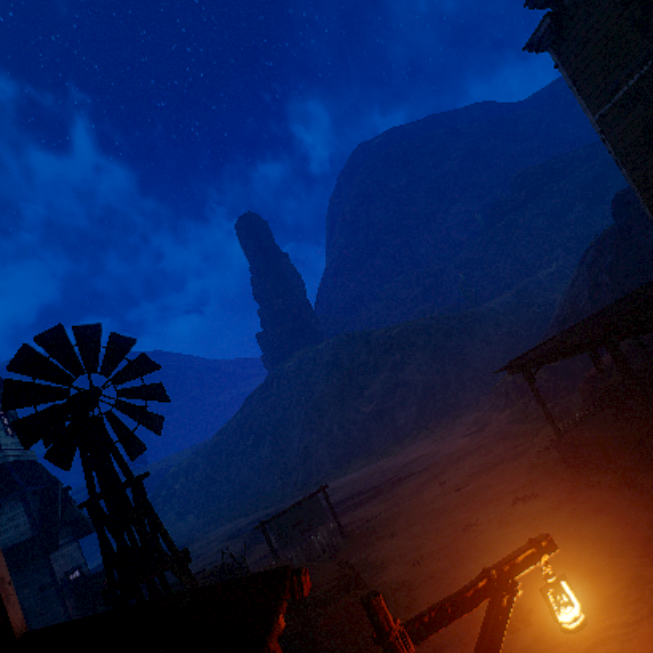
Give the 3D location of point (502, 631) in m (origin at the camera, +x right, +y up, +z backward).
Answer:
(1.37, -2.35, -3.88)

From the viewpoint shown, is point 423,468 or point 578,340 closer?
point 578,340

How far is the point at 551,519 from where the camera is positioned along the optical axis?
41.4ft

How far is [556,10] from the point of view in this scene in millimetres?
13703

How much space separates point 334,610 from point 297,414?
48.4 metres

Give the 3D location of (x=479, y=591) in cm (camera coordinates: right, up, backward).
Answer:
(124, -212, -405)

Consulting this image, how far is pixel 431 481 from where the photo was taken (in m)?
23.7

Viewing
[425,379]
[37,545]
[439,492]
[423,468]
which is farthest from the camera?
[425,379]

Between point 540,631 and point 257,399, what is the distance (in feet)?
214

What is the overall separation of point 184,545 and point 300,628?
42.5m

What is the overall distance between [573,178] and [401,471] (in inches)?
2265

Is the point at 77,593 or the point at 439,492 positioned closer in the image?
the point at 439,492

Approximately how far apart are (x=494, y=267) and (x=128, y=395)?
239 ft

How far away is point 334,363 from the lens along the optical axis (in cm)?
5949

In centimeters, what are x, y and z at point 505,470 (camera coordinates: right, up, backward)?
(690, -550, -1917)

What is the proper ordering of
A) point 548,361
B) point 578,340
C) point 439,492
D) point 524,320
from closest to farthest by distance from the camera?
point 578,340 → point 548,361 → point 439,492 → point 524,320

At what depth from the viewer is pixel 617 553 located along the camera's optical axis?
957cm

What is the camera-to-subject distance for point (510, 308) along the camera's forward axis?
5522cm

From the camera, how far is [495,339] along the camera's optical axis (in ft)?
159

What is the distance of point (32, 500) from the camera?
995 inches

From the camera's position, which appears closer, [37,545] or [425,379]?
[37,545]

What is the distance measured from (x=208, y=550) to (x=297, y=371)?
3105 cm

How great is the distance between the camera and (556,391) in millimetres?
28541
